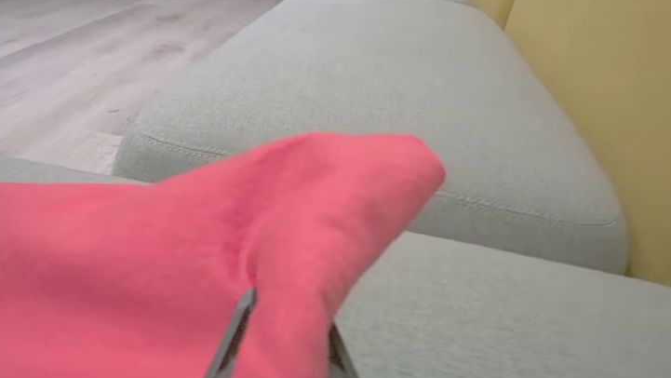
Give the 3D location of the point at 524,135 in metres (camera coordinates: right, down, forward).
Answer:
(0.211, -0.057, 0.561)

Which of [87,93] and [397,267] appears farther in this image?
[87,93]

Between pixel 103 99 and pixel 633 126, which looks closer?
pixel 633 126

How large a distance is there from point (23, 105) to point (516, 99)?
1.274 m

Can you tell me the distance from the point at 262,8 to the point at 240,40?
2.128 m

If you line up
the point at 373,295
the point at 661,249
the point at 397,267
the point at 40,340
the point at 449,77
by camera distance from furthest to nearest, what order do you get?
the point at 449,77 → the point at 661,249 → the point at 397,267 → the point at 373,295 → the point at 40,340

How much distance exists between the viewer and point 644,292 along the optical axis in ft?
1.076

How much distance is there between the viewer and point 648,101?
0.586 m

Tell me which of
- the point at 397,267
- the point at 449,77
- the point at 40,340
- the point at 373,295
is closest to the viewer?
the point at 40,340

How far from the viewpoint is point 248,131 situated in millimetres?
486

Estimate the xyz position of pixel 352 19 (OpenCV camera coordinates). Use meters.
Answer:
(0.027, -0.307, 0.910)

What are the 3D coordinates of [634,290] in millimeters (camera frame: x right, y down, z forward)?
(203, 70, 329)

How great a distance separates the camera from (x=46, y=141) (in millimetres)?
1097

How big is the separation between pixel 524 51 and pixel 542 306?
0.971 m

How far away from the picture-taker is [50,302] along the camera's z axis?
0.419ft

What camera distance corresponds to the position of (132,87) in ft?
4.862

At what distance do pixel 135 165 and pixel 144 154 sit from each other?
0.055ft

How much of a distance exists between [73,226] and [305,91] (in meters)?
0.440

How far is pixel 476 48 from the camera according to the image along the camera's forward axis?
0.885m

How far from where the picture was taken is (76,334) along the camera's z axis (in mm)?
126

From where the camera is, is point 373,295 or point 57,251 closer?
point 57,251

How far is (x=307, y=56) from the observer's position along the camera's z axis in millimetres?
662

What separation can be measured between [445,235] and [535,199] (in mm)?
93
